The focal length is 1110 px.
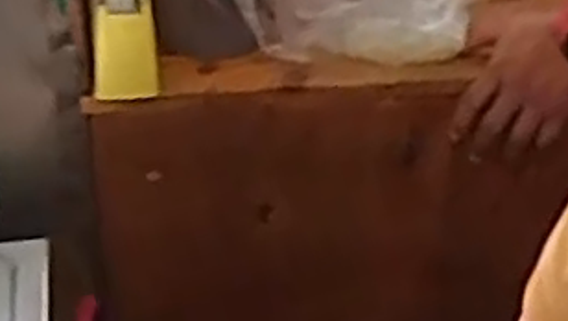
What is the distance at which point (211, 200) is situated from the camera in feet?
3.340

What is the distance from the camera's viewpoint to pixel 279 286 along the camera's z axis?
106.6 cm

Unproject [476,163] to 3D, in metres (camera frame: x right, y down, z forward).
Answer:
(0.177, 0.002, 1.028)

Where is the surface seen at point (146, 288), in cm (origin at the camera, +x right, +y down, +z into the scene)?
(-12.8, 11.9, 103.9)

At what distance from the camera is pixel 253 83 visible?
993 millimetres

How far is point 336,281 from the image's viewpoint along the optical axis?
106.9 centimetres

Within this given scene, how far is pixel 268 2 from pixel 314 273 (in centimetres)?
26.7

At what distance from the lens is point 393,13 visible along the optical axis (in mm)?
1010

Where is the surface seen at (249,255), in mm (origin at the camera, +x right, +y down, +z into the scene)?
(-32, 89, 1051)

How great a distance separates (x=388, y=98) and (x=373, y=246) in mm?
149

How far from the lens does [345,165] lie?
3.361 ft

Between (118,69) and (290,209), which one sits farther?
(290,209)

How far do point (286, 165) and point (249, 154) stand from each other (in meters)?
0.037

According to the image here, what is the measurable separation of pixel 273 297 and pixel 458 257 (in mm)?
180

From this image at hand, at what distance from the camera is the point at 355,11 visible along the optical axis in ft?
3.286

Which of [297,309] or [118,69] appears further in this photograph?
[297,309]

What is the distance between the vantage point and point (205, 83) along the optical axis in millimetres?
988

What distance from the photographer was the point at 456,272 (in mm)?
1075

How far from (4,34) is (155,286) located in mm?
315

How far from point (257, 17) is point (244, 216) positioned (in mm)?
186
